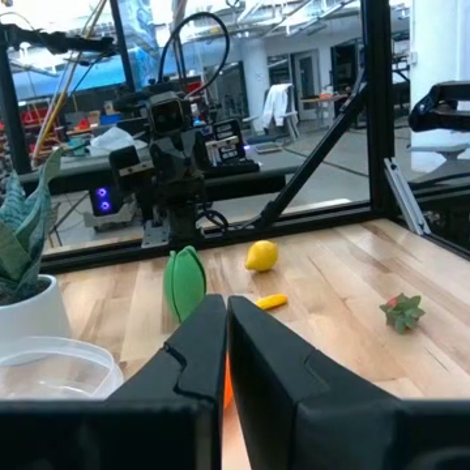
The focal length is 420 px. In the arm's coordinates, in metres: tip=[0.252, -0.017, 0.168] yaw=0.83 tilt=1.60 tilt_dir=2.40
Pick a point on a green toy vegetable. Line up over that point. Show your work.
Green toy vegetable: at (401, 308)
Spot straight below the gripper: below the image
Error right in the image ≈ 0.177 m
Error up in the image ≈ 0.282 m
Image right, in the arm's axes = (cos(yaw), sin(yaw)) = (cos(0.83), sin(0.83)) = (0.675, 0.738)
Image up, in the arm's axes = (-sin(yaw), cos(yaw)) = (-0.738, 0.675)
Move = error right · image right + error up · image up = 0.177 · (0.675, 0.738) + 0.282 · (-0.738, 0.675) = (-0.089, 0.321) m
New position = tip + move = (0.252, -0.017) + (-0.089, 0.321) = (0.163, 0.304) m
Distance to move = √((-0.089)² + 0.321²) = 0.333 m
Lined up before the move (within 0.02 m)? 0.333 ≥ 0.02, so no
